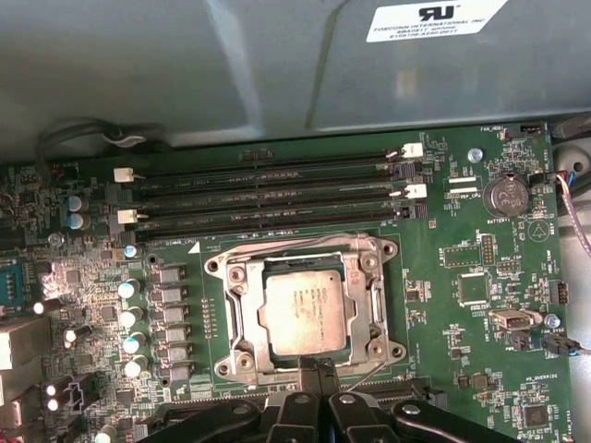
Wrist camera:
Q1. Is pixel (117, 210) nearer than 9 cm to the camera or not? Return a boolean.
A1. False

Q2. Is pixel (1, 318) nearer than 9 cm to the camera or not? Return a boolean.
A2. False

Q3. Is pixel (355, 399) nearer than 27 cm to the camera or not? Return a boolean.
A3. True

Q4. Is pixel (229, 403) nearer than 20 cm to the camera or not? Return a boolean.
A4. True

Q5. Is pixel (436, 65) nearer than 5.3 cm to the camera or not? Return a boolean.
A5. False

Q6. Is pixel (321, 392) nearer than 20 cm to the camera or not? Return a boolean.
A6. True

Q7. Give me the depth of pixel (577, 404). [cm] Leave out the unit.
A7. 21.5

